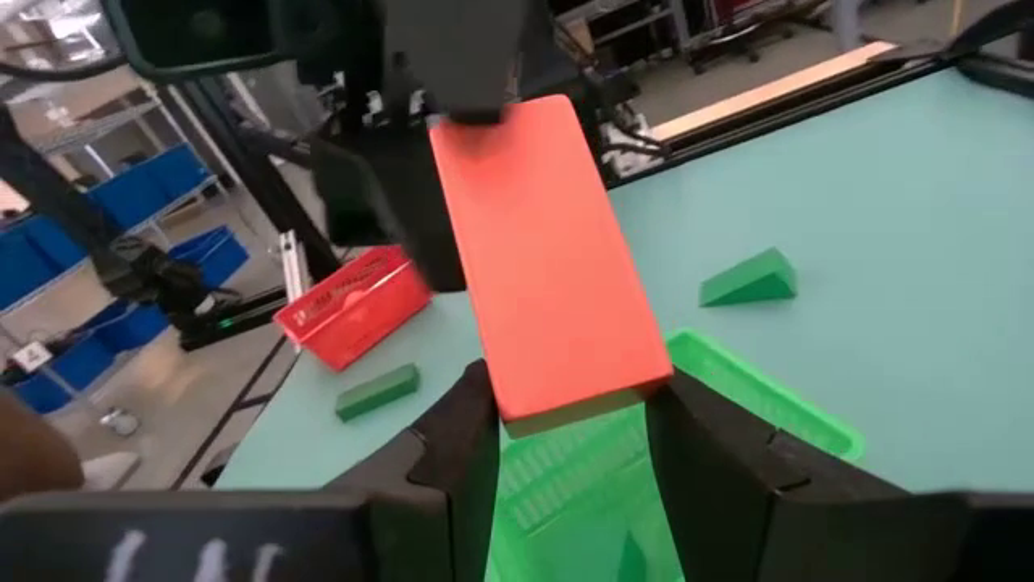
If the small green block at [760, 280] were pushed sideways toward the image's middle, would it go left or right?
[A] right [B] left
B
To bring the blue bin at [214, 249] to the middle of the view, should the viewport pan right or left?
[A] right [B] left
B
